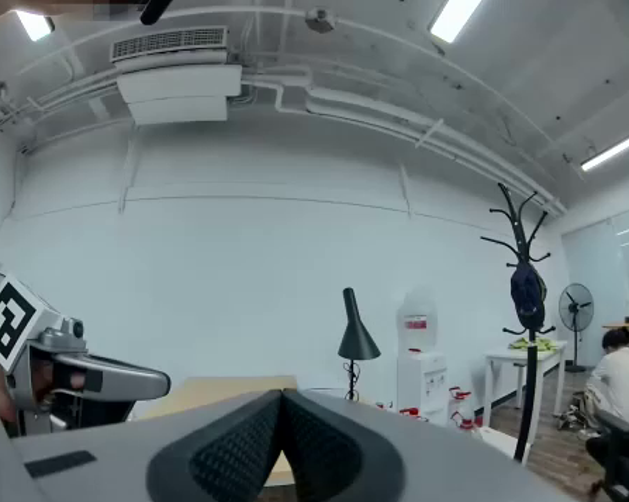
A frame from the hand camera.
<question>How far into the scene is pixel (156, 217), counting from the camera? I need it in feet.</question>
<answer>4.8</answer>
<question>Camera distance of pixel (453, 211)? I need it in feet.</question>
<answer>7.8</answer>
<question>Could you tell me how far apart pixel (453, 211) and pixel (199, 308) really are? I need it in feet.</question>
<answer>9.3</answer>
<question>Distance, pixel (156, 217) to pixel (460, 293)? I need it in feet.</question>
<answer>9.7</answer>
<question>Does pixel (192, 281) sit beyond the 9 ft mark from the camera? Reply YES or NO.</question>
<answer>NO</answer>
